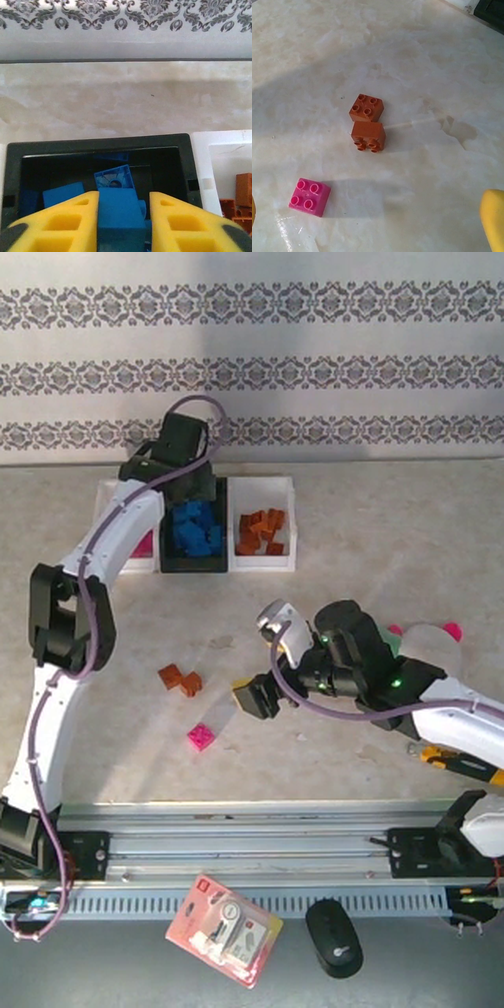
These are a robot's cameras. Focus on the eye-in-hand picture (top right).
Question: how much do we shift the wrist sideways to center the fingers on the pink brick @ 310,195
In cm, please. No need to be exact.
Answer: Best guess: 6 cm left.

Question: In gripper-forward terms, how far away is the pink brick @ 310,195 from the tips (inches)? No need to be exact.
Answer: 4 in or so.

